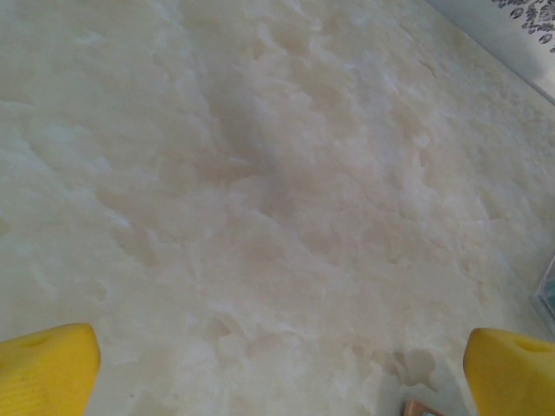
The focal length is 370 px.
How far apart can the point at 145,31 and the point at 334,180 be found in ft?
0.555

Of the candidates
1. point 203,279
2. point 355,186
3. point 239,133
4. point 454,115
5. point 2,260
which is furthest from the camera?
point 454,115

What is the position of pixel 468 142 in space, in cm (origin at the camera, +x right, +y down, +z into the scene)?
(20.3, -7.0, 39.1)

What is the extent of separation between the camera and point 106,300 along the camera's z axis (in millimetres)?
184

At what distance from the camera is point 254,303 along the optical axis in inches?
8.66

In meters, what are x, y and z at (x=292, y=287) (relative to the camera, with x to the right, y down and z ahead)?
(0.010, 0.051, 0.236)

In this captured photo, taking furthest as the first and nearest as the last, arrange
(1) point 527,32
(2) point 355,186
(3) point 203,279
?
(1) point 527,32 > (2) point 355,186 > (3) point 203,279

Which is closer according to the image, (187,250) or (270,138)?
(187,250)

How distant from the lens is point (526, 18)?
471 mm

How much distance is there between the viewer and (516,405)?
0.075 metres

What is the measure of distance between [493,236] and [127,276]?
0.332 m

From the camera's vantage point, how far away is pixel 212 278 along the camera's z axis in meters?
0.213

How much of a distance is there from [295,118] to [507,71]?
15.12 inches

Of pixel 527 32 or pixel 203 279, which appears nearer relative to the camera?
pixel 203 279

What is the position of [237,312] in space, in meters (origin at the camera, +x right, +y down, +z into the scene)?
(-0.023, 0.060, 0.213)

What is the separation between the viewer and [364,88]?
1.110 ft

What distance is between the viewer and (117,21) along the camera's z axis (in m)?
0.241

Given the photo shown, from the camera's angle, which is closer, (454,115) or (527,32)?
(454,115)

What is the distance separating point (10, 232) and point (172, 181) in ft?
0.277

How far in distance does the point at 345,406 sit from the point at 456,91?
14.01 inches

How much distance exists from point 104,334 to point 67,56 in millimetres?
161

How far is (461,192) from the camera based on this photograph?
1.166 feet

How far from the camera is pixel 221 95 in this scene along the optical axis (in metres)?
0.260
